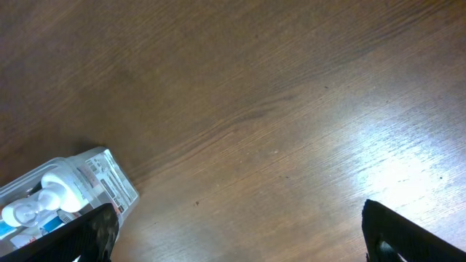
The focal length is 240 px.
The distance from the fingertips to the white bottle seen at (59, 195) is 28.4 cm.
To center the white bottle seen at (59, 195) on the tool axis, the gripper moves 20.9 cm left and 11.8 cm down.
